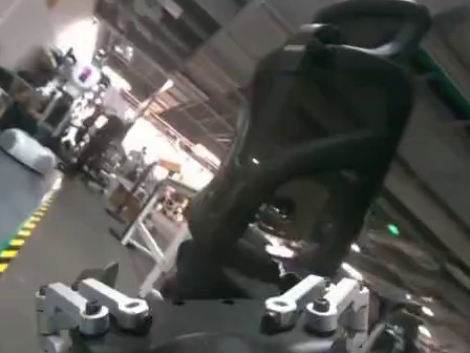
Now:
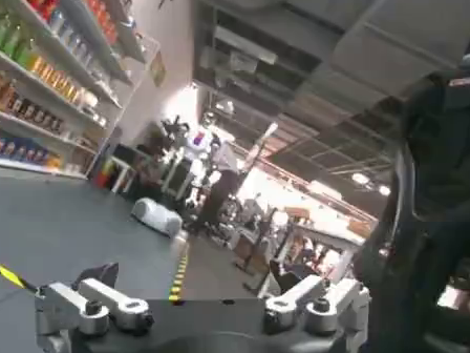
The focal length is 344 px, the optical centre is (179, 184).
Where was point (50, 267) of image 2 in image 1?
out of view
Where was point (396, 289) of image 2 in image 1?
[211, 229]
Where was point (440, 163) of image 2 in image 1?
[266, 120]
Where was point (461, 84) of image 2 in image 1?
[292, 50]
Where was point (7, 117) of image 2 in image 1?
out of view
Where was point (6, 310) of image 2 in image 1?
out of view
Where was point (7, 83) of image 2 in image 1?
out of view
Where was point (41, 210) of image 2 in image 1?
out of view
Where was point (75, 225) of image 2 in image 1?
out of view
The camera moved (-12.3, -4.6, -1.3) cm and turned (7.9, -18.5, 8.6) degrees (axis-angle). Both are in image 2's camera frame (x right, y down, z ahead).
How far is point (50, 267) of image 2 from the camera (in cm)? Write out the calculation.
Same point in image 1: out of view, so can't triangulate
Estimated depth ≈ 154.8 cm
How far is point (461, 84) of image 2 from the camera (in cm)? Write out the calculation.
Same point in image 1: (292, 50)
Lens distortion: small
Corrected for the turn = (292, 50) rotated by (-7.9, 18.5, -8.6) degrees = (402, 59)
Shift in x = 402 - 461 = -59 px
Pixels from centre = 402 - 179 = 223 px
Depth = (focal length * move right - pixels from centre * move ahead) / shift = (344 * (-12.3) - 223 * (-1.3)) / (-59) = (-4231.2 - (-289.9)) / (-59) = -3941.3 / (-59) = 66.8 cm
